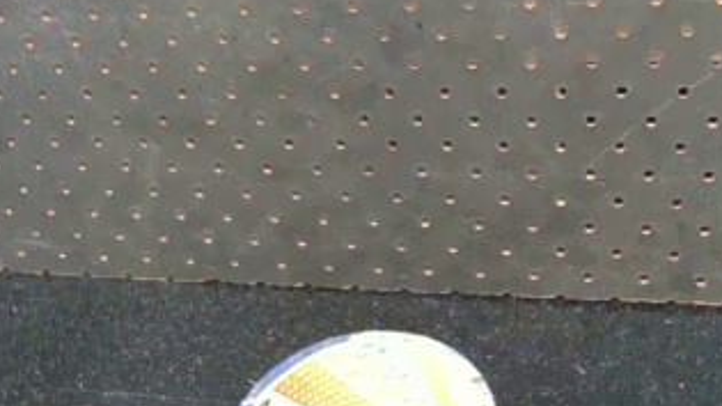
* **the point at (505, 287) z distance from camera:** 36 cm
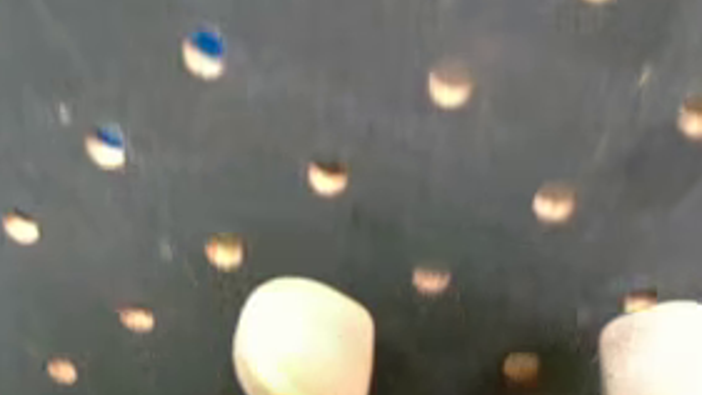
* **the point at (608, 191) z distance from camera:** 9 cm
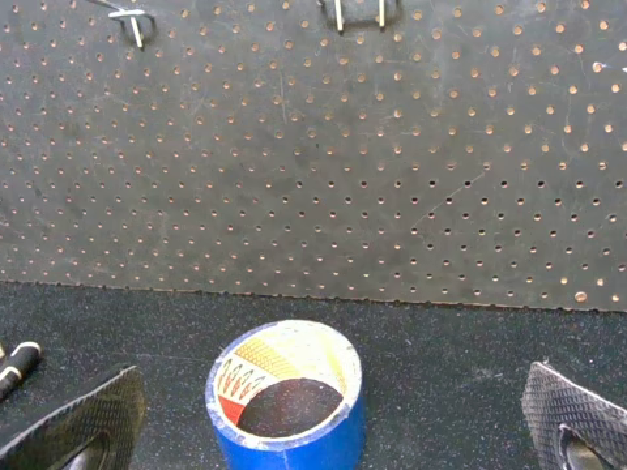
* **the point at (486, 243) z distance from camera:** 33 cm
